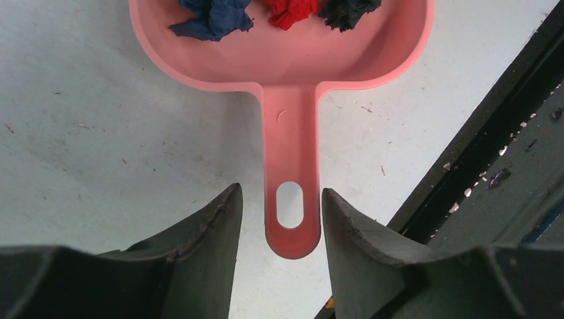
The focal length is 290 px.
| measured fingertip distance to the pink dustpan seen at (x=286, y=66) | 71mm |
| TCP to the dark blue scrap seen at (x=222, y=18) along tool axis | 61mm |
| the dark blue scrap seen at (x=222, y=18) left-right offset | left: 28mm |
